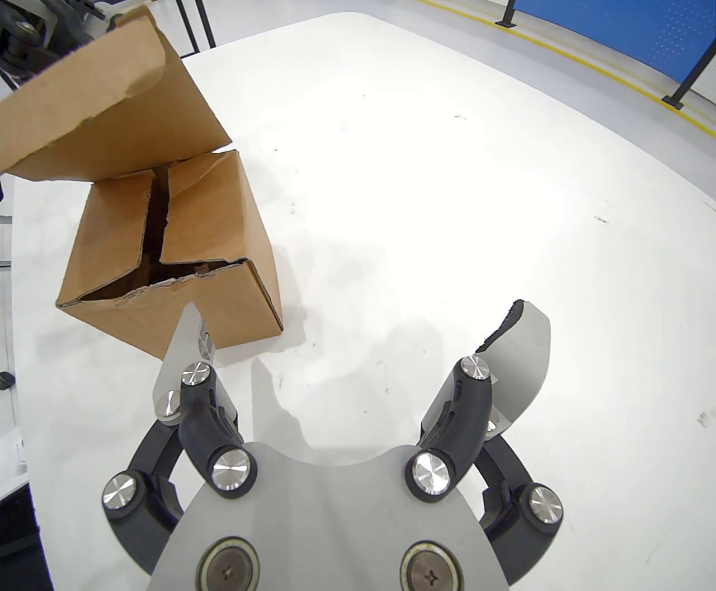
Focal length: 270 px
Question: Looking at this photo, what's the depth of point 608,469 (cm)?
Answer: The depth is 13 centimeters.

Question: Camera distance of point 535,271 (cm)?
Answer: That's 19 centimeters.

Question: What's the range from the camera to point 483,389 (cm)?
Answer: Close to 8 centimeters.

Question: From the camera's point of view, is point 303,358 or point 339,83 farther away?
Answer: Point 339,83, I'd say.

Question: Estimate how far from the lens point 395,284 is. In cm, please.
Answer: Looks like 19 centimeters.

Question: Tell me the distance from the camera to point 46,220. In cm, please.
Answer: The depth is 25 centimeters.

Question: Please determine how far apart point 608,469 and point 483,389 are. In cm, please.
Answer: approx 14 centimeters

